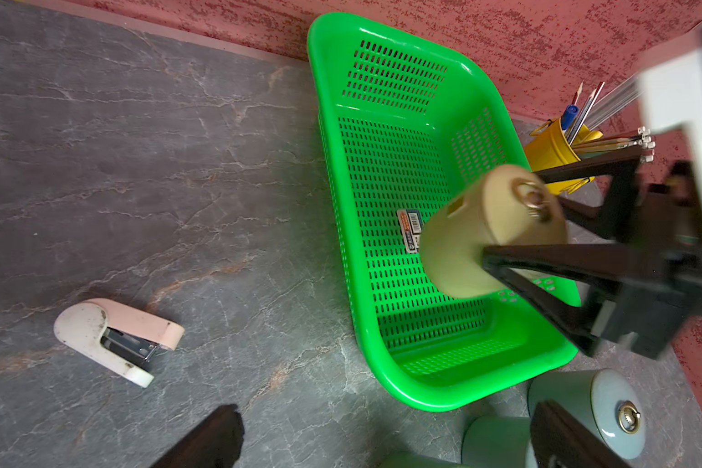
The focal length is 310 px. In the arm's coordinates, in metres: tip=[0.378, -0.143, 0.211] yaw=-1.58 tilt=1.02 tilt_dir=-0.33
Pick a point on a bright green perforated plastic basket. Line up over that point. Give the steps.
Bright green perforated plastic basket: at (431, 388)
Where the gripper would land: (275, 413)
Offset right in the image ≈ 0.090 m
Offset up in the image ≈ 0.015 m
Image right, in the arm's axes = (cos(yaw), sin(yaw)) = (cos(-1.58), sin(-1.58)) = (-0.009, -1.000)
Image up, in the arm's axes = (-sin(yaw), cos(yaw)) = (1.000, -0.009)
Move = offset right × image right + offset up × image up = 0.090 × (-0.009, -1.000) + 0.015 × (1.000, -0.009) = (0.014, -0.090) m
New position = tip + move = (0.378, -0.143) + (0.014, -0.090) = (0.392, -0.233) m
Distance to move = √(0.014² + (-0.090)²) = 0.091 m
Already lined up (within 0.02 m)? 0.091 ≥ 0.02, so no
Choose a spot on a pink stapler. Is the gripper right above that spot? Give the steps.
Pink stapler: at (118, 336)
Where the gripper would land: (275, 413)
Offset right in the image ≈ -0.115 m
Offset up in the image ≈ 0.044 m
Image right, in the arm's axes = (cos(yaw), sin(yaw)) = (cos(-1.58), sin(-1.58)) = (-0.009, -1.000)
Image up, in the arm's axes = (-sin(yaw), cos(yaw)) = (1.000, -0.009)
Move = offset right × image right + offset up × image up = -0.115 × (-0.009, -1.000) + 0.044 × (1.000, -0.009) = (0.045, 0.115) m
New position = tip + move = (0.378, -0.143) + (0.045, 0.115) = (0.423, -0.028) m
Distance to move = √(0.045² + 0.115²) = 0.123 m
Lined up (within 0.02 m)? 0.123 ≥ 0.02, so no
